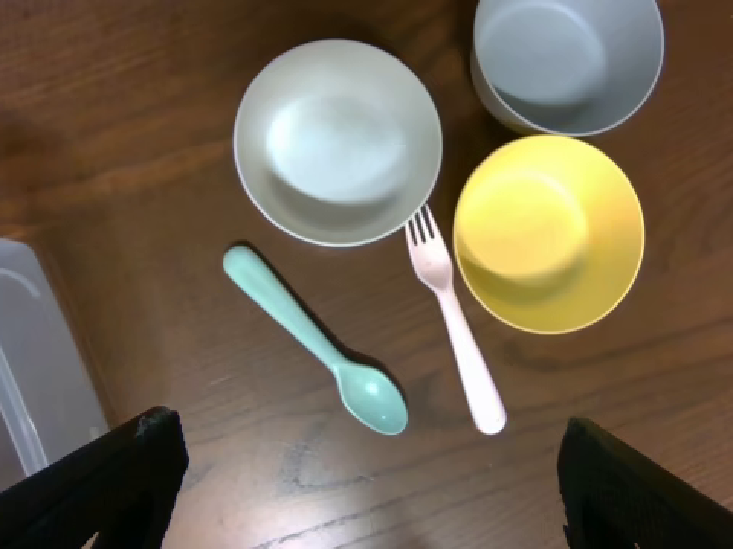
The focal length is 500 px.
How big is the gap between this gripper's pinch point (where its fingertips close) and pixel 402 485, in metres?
0.260

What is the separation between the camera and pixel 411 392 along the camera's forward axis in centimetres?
33.2

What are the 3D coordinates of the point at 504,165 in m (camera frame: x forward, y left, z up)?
(0.316, -0.088, 0.070)

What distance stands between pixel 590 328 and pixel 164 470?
0.318 m

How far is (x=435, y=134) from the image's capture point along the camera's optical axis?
29.5 centimetres

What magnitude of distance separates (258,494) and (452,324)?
17.0 centimetres

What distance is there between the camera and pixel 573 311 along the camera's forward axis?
12.36 inches

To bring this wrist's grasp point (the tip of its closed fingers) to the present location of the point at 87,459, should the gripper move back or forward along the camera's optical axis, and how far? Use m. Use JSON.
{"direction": "back", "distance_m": 0.025}

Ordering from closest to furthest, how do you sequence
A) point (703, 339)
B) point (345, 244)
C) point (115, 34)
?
point (345, 244) → point (115, 34) → point (703, 339)

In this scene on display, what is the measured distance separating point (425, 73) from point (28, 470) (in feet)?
1.035

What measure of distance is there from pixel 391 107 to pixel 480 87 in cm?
5.9

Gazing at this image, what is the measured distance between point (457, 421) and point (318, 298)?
125 mm

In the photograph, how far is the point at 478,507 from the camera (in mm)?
335

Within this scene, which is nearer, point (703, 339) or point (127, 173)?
point (127, 173)

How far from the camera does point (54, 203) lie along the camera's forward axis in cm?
31.4

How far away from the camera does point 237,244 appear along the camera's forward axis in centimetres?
32.4

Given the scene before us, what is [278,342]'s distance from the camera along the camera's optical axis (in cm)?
32.5

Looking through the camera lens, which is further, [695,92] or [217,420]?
[695,92]

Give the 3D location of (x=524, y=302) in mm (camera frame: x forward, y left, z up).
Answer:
(328, -105, -19)

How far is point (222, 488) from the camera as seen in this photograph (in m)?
0.322

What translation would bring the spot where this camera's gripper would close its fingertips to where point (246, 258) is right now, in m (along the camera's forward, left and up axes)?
(0.222, 0.076, 0.045)

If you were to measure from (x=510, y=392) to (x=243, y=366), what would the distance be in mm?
180

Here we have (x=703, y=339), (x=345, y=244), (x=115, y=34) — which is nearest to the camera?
(x=345, y=244)

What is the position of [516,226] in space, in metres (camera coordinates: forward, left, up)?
(0.336, -0.102, 0.033)

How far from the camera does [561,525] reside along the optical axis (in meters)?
0.340

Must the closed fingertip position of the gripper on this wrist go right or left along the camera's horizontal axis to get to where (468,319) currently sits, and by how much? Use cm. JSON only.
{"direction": "right", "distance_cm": 6.9}

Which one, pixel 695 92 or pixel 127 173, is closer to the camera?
pixel 127 173
